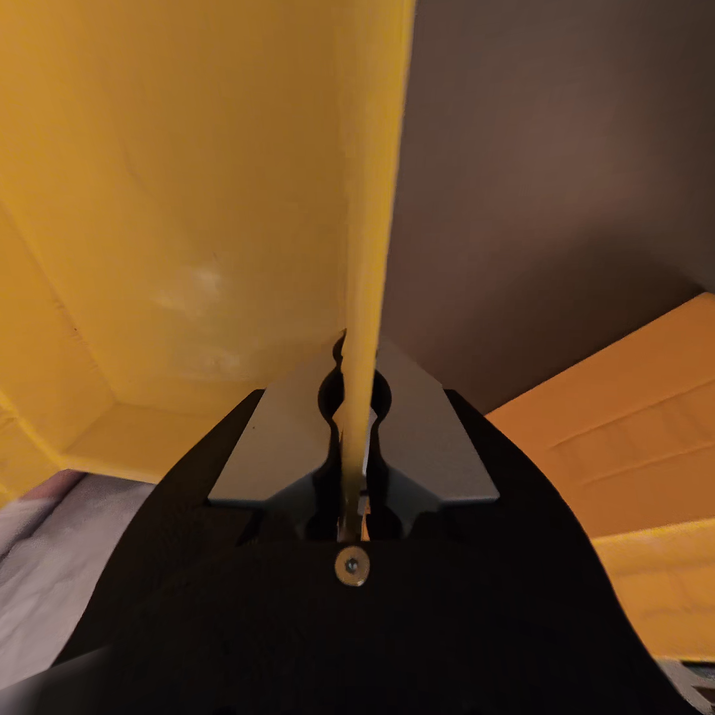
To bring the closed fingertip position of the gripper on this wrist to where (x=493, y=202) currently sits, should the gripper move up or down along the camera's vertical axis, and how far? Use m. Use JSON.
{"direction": "up", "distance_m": 0.058}

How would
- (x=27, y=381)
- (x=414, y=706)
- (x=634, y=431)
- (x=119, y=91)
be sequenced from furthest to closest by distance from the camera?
(x=27, y=381) > (x=634, y=431) > (x=119, y=91) > (x=414, y=706)

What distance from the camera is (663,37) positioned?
0.326 feet

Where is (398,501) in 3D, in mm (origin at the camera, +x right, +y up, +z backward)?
(10, -34, -71)

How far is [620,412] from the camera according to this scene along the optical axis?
0.478ft

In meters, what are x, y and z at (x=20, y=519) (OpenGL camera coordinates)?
(-0.334, -0.161, -0.297)

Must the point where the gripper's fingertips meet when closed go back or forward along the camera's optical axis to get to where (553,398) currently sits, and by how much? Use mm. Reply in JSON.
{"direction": "forward", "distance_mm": 33}

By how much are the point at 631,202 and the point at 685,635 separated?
309mm

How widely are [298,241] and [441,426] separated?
0.105m

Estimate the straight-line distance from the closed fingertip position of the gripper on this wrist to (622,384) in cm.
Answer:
14.0

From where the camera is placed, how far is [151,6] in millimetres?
101

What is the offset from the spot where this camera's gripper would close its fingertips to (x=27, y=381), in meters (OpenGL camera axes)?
(-0.185, -0.027, -0.016)

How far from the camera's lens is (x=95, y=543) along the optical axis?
30.0cm

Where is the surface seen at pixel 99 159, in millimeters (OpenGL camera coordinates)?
(-112, 86, -130)

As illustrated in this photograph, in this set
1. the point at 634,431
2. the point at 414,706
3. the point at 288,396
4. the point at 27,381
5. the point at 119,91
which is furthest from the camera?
the point at 27,381

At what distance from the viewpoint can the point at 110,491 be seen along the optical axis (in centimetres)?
33.2

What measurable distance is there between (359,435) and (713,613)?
33.2 cm

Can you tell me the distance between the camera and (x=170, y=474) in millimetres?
69

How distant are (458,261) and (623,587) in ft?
1.046

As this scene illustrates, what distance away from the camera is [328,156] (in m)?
0.119

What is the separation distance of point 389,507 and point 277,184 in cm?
12.9

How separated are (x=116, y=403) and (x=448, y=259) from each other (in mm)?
241

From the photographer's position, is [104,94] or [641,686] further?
[104,94]

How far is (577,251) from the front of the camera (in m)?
0.146

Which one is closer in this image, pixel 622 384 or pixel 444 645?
pixel 444 645

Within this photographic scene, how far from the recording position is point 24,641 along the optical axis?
25.1 centimetres
